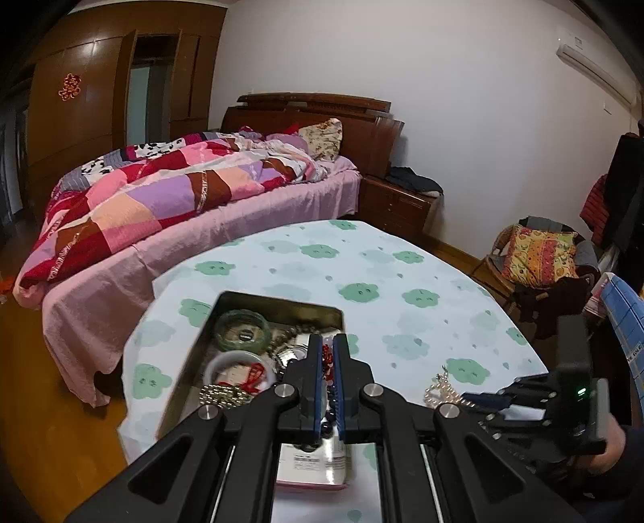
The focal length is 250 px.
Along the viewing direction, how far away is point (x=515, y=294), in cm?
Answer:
~82.8 cm
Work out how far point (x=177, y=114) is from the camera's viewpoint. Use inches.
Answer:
~88.5 in
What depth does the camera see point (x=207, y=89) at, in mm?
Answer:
~2408 mm
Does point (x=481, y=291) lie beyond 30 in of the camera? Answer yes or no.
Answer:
No
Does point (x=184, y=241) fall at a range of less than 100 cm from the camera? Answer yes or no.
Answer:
Yes
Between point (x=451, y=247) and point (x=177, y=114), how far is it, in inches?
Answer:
~138.0 in
